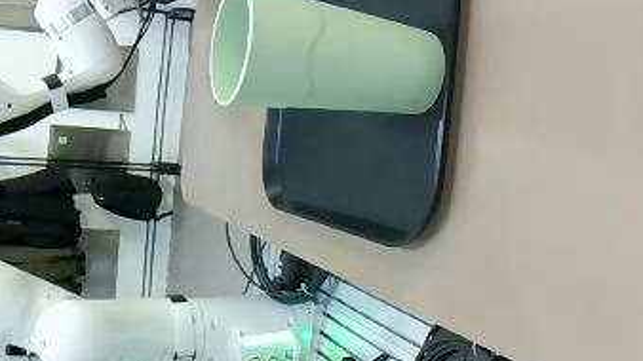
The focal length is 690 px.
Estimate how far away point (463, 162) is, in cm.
47.6
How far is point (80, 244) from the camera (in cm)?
433.4
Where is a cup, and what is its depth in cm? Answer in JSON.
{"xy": [286, 48], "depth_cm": 43.4}
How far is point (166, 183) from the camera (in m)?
4.451
